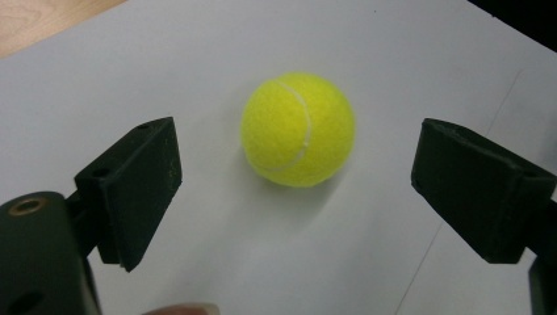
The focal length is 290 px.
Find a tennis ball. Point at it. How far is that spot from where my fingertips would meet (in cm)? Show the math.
Where the fingertips would meet: pixel (290, 145), depth ≈ 10.8 cm
Tennis ball: pixel (298, 121), depth ≈ 13.8 cm
Ahead = object depth − fingertip depth = 13.8 − 10.8 = 3.0 cm
Right of the fingertips ≈ 0.5 cm
Down from the fingertips ≈ -1.3 cm
Straight-line distance = √(ahead² + right² + down²) = √(3.0² + 0.5² + (-1.3)²) = 3.3 cm
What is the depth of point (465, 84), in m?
0.263
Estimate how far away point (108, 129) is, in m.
0.183
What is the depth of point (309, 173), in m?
0.149
